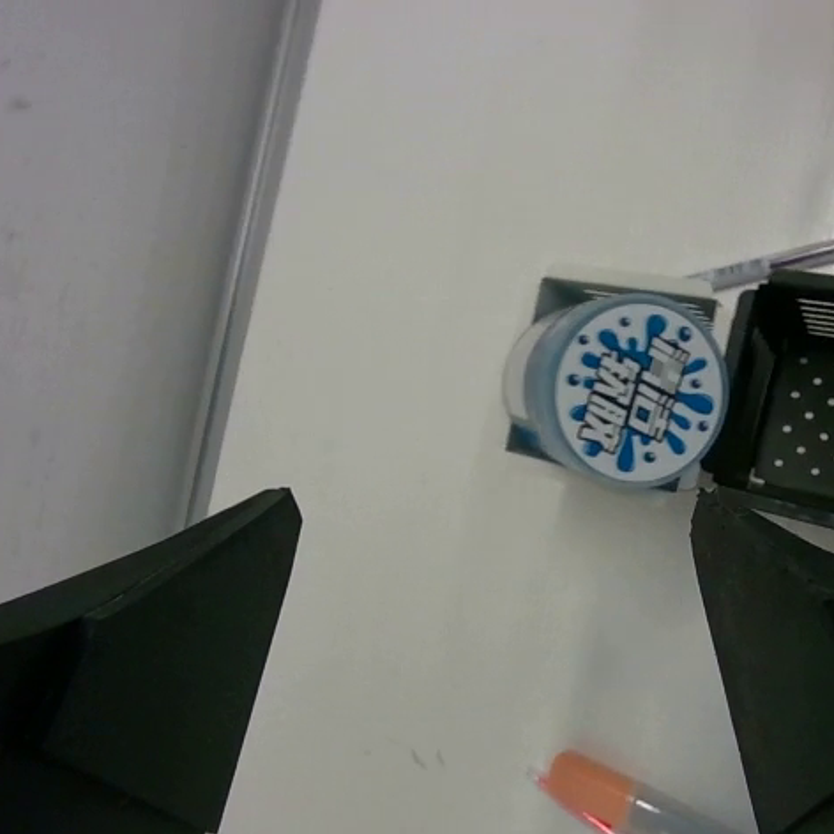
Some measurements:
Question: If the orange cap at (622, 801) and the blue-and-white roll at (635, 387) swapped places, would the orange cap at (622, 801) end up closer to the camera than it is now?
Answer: yes

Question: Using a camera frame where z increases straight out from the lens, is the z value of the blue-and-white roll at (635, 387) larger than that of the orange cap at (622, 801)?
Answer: no

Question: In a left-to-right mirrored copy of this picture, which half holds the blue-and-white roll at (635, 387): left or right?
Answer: left

